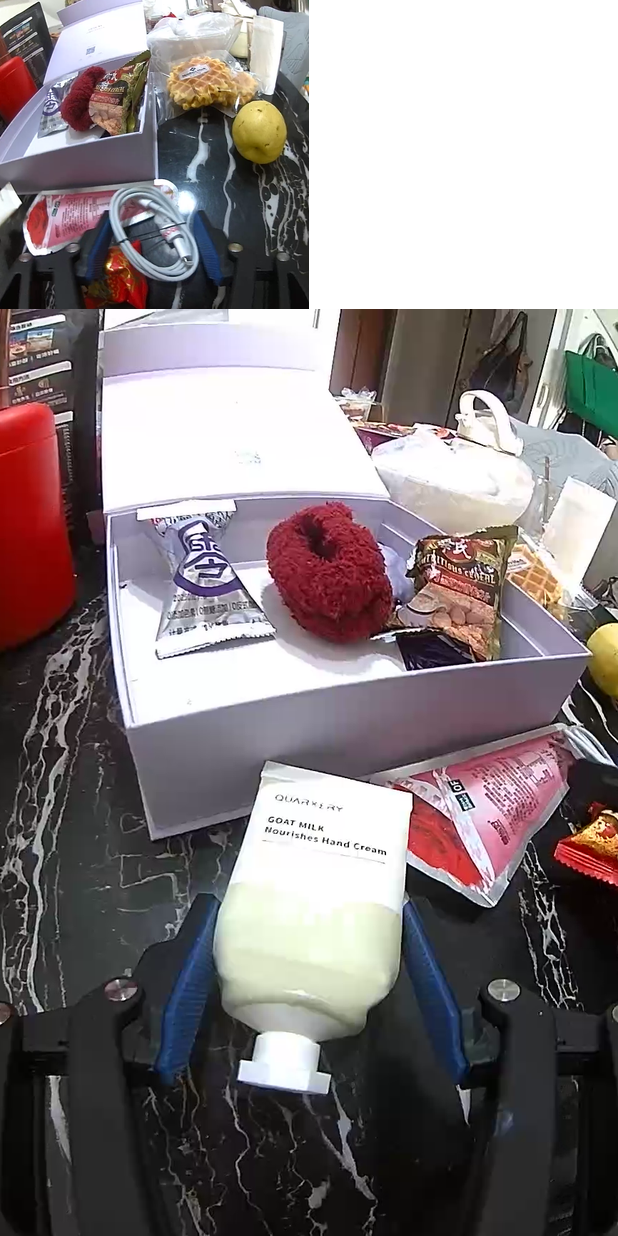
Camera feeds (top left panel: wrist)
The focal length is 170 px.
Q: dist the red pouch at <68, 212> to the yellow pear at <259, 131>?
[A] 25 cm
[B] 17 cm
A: B
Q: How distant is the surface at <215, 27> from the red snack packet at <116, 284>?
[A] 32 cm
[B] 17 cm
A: A
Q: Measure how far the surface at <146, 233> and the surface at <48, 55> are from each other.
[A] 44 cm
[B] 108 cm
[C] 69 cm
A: A
